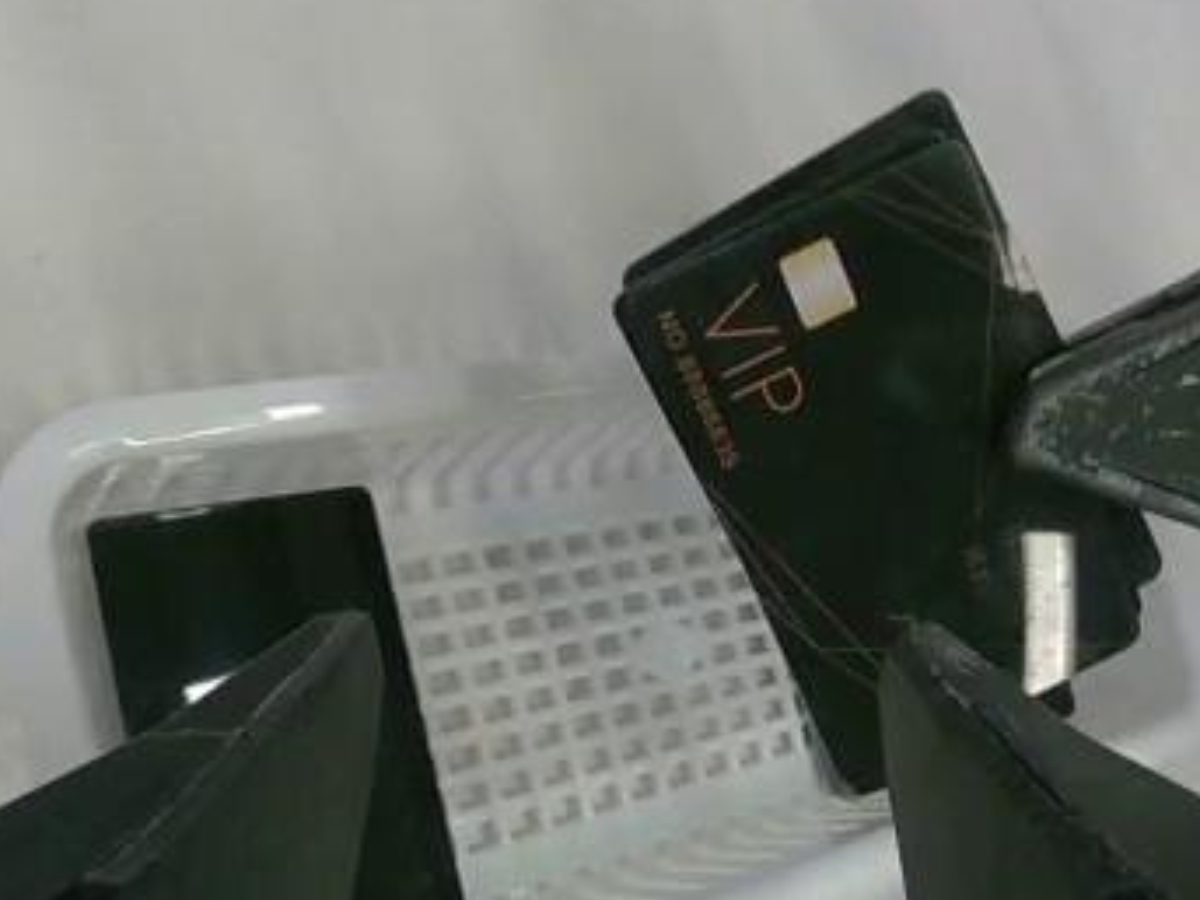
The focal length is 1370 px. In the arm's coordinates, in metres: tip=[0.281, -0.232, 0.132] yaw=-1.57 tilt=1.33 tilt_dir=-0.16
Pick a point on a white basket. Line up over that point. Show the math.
White basket: pixel (620, 744)
Where the gripper would land: (271, 815)
Error right in the picture ~ 0.071 m
Error up in the picture ~ 0.021 m
Picture right, in the arm's axes = (cos(yaw), sin(yaw)) = (cos(-1.57), sin(-1.57)) = (0.001, -1.000)
Picture up, in the arm's axes = (-sin(yaw), cos(yaw)) = (1.000, 0.001)
Move = error right * picture right + error up * picture up = 0.071 * (0.001, -1.000) + 0.021 * (1.000, 0.001) = (0.021, -0.071) m
Target = tip + move = (0.281, -0.232) + (0.021, -0.071) = (0.302, -0.303) m
Length of the move = sqrt(0.021**2 + (-0.071)**2) = 0.074 m
Lined up before the move (within 0.02 m)? 0.074 >= 0.02, so no
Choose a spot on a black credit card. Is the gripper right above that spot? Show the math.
Black credit card: pixel (841, 341)
Where the gripper would land: (271, 815)
Error right in the picture ~ 0.042 m
Error up in the picture ~ 0.055 m
Picture right, in the arm's axes = (cos(yaw), sin(yaw)) = (cos(-1.57), sin(-1.57)) = (0.001, -1.000)
Picture up, in the arm's axes = (-sin(yaw), cos(yaw)) = (1.000, 0.001)
Move = error right * picture right + error up * picture up = 0.042 * (0.001, -1.000) + 0.055 * (1.000, 0.001) = (0.055, -0.042) m
Target = tip + move = (0.281, -0.232) + (0.055, -0.042) = (0.336, -0.274) m
Length of the move = sqrt(0.055**2 + (-0.042)**2) = 0.069 m
Lined up (within 0.02 m)? 0.069 >= 0.02, so no
